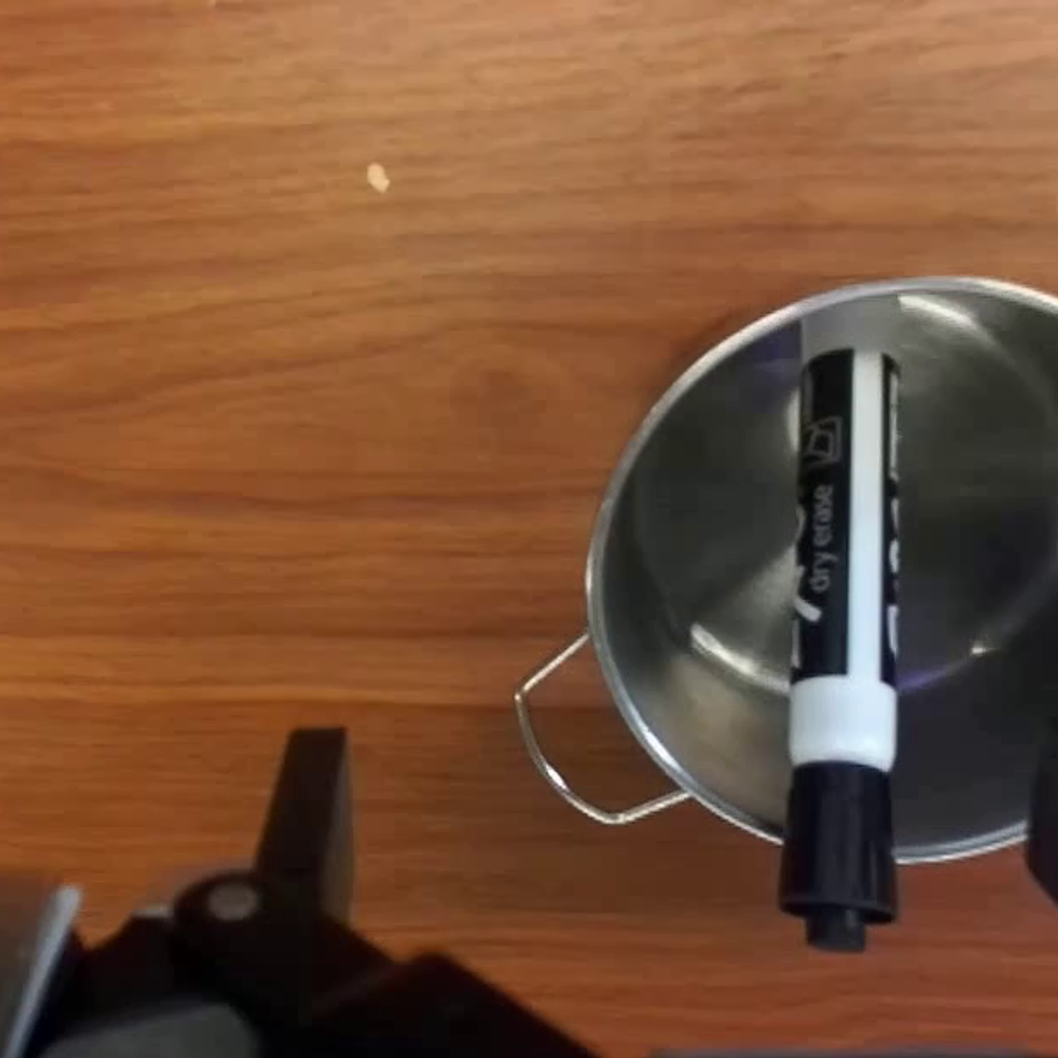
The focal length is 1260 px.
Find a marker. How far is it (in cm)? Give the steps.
Location: (843, 567)
Edges: (838, 350), (838, 950)
Size in the image = 950 - 350 = 600 px
Actual size ≈ 10.9 cm
Distance = focal length × actual size / size in the image = 1260 × 10.9 / 600 = 22.9 cm
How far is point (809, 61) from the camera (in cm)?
24.9
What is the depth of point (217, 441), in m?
0.291
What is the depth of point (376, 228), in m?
0.272
